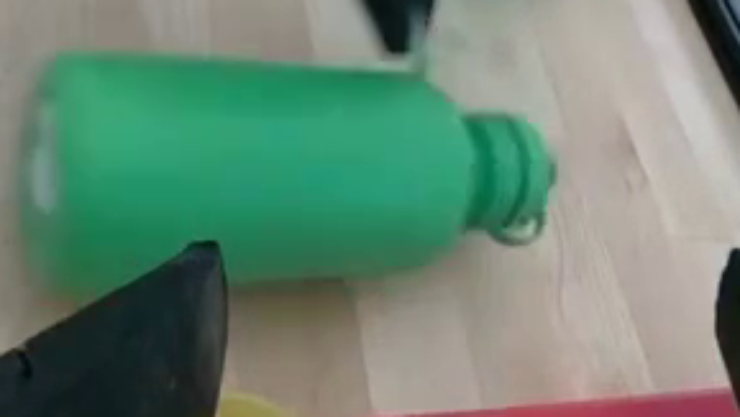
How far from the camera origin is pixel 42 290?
0.258 m

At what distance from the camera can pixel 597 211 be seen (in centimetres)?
39.9

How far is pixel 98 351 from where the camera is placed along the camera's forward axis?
7.5cm

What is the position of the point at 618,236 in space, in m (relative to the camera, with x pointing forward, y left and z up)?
(0.397, -0.120, -0.013)

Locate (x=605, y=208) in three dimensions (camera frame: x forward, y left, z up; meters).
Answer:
(0.403, -0.116, 0.001)

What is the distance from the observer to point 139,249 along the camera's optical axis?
9.11 inches

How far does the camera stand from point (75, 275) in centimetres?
23.2

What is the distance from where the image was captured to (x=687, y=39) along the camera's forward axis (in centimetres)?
52.6

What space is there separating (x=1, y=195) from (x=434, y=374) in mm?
162

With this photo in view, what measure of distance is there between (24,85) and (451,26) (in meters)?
0.215

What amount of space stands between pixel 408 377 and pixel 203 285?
21.8 cm

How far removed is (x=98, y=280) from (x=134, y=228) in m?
0.020

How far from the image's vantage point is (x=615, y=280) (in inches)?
15.03

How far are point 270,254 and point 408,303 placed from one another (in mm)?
84

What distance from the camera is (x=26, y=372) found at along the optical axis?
7.2cm

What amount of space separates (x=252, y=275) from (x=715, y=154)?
1.066 ft

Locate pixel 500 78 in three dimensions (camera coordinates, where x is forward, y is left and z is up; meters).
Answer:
(0.416, -0.067, 0.067)

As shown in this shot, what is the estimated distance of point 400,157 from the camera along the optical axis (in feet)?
0.863
